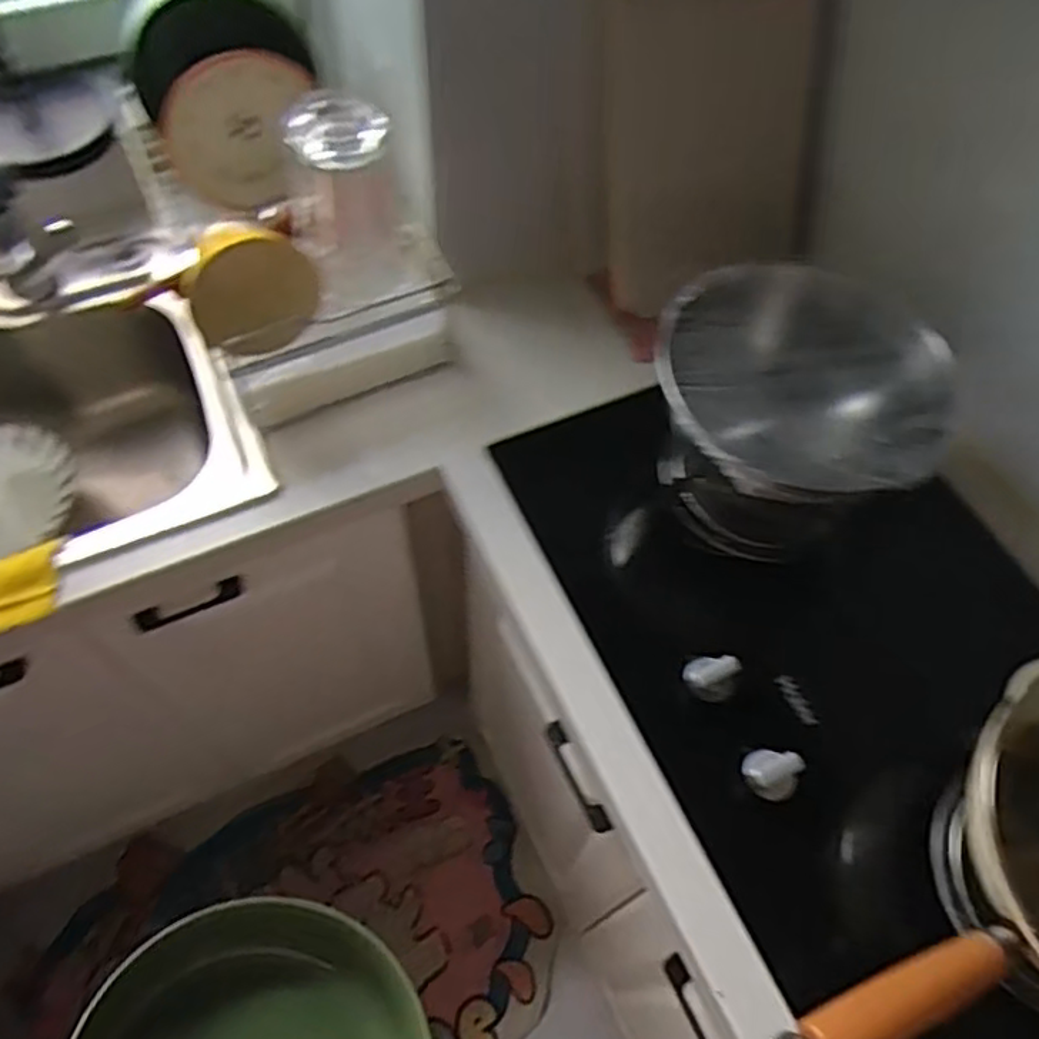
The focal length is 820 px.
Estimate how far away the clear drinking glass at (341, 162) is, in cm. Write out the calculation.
Edge pixels: (326, 90), (326, 255)
Real size ≈ 15.5 cm
Size in pixels = 255 - 90 = 165 px
Distance = focal length × real size / size in pixels = 820 × 15.5 / 165 = 77.0 cm
